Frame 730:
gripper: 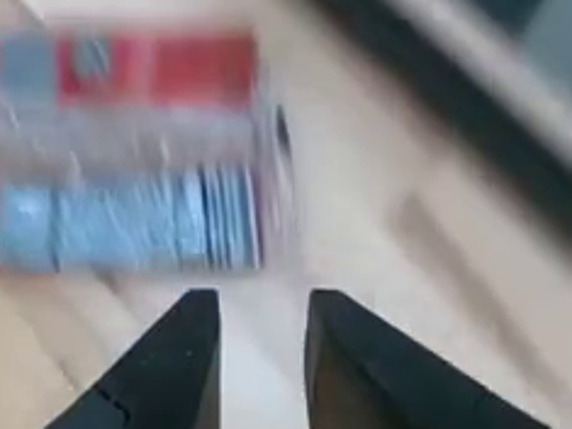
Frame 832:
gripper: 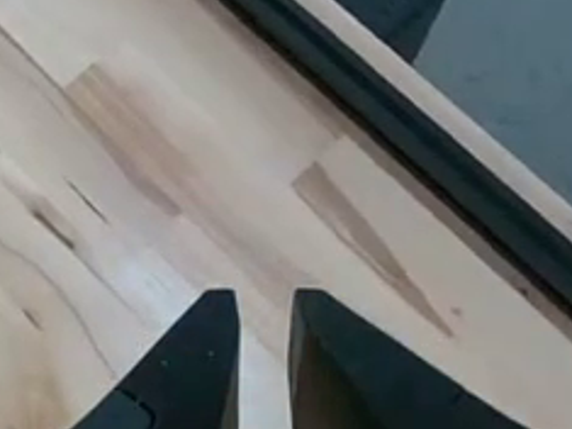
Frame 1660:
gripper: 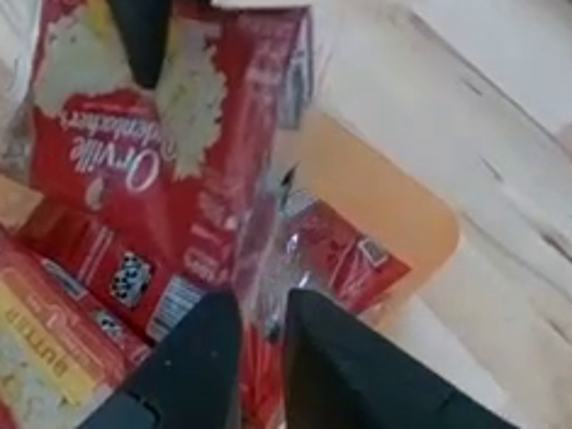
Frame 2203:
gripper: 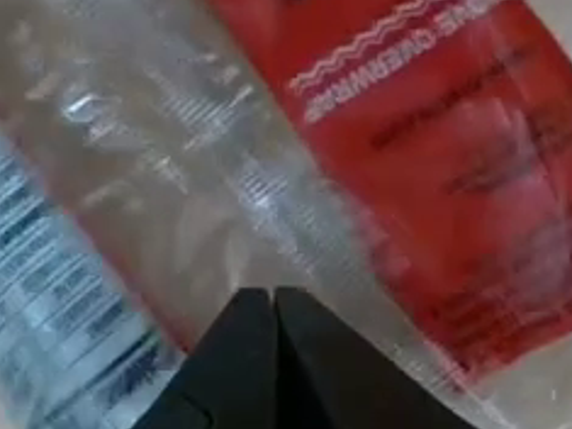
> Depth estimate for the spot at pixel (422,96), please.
about 11.2 cm
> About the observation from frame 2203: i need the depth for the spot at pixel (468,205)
about 11.3 cm
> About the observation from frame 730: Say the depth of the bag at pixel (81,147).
about 33.4 cm
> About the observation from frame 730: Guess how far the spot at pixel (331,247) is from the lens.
about 32.7 cm
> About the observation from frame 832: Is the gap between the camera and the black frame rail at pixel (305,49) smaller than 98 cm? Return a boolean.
true
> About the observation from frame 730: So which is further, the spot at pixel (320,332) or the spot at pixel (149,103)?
the spot at pixel (149,103)
